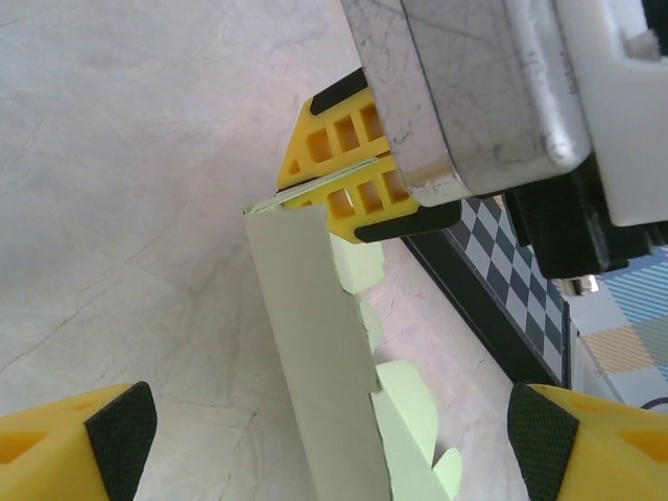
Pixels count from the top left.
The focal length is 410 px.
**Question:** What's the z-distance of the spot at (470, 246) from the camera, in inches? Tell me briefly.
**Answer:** The camera is separated from the spot at (470, 246) by 17.4 inches.

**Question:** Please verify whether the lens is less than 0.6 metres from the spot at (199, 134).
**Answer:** Yes.

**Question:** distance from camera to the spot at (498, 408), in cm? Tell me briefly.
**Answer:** Measured from the camera, the spot at (498, 408) is 43.0 centimetres away.

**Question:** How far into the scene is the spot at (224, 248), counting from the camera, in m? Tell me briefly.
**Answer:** Measured from the camera, the spot at (224, 248) is 0.277 metres away.

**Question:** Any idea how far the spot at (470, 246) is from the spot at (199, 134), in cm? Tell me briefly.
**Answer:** Measured point to point, the spot at (470, 246) and the spot at (199, 134) are 29.6 centimetres apart.

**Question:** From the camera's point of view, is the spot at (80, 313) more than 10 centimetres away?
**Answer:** Yes.

